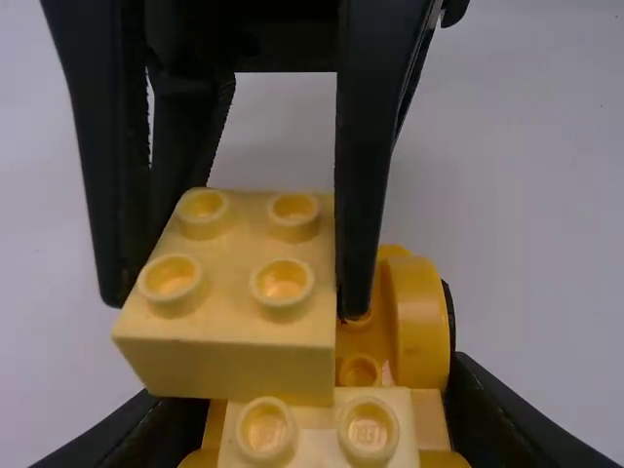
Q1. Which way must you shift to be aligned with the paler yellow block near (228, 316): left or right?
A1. Left.

